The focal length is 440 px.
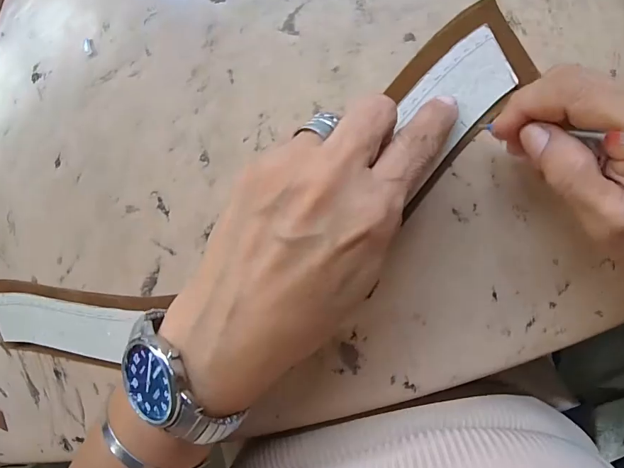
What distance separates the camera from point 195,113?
204 mm

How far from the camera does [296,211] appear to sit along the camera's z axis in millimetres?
142

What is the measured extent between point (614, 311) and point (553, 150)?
0.118 m

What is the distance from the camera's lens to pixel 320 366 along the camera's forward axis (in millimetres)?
215

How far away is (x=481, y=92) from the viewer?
0.180 m

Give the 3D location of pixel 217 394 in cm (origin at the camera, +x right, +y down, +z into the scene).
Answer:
(-3.6, 5.6, 14.6)

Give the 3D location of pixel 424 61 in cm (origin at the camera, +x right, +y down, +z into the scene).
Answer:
(4.8, -7.9, 18.2)

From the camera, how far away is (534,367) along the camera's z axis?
0.993ft

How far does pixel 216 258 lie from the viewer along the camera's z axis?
154 millimetres

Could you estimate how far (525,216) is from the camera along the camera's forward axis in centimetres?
18.9

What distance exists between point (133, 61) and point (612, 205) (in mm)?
230

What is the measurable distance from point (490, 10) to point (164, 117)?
0.544 feet

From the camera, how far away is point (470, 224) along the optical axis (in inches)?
7.62

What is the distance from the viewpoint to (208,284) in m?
0.152

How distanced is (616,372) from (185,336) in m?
1.167

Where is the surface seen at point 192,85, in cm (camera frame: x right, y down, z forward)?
(-6.2, -7.2, 20.2)

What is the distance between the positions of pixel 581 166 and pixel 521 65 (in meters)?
0.076
